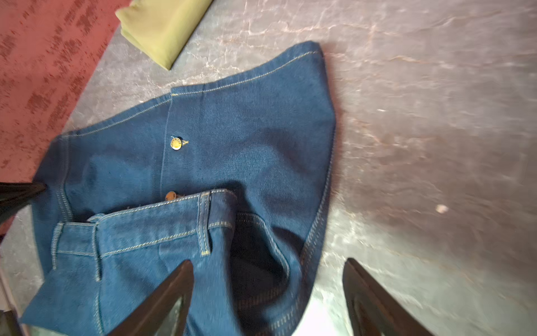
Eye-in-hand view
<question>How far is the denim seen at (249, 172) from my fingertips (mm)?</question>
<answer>Close to 126 mm.</answer>
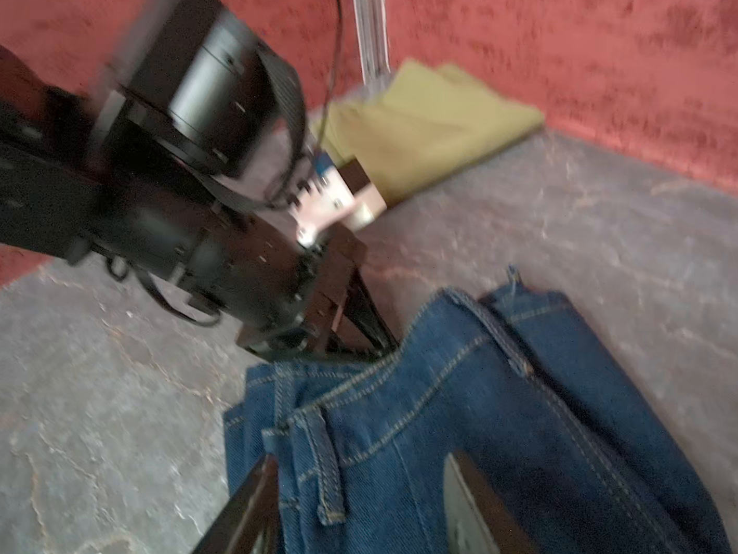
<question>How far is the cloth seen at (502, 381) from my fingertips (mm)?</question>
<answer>Close to 131 mm.</answer>
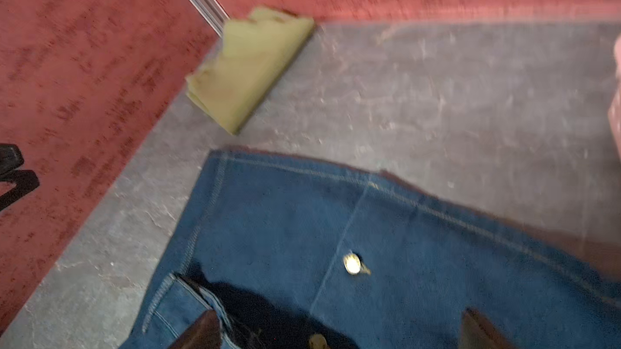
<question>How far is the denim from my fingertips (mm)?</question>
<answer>Close to 273 mm.</answer>
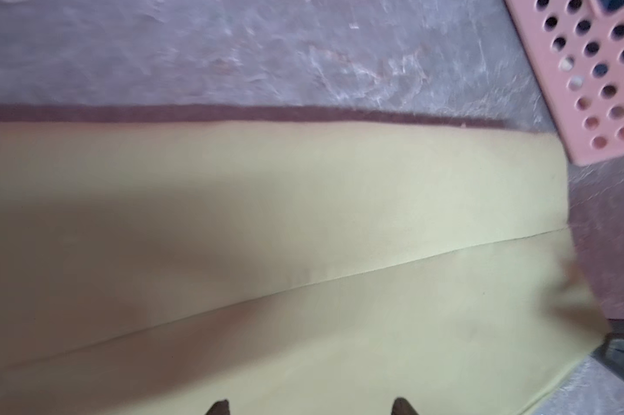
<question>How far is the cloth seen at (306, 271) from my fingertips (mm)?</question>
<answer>Close to 68 mm.</answer>
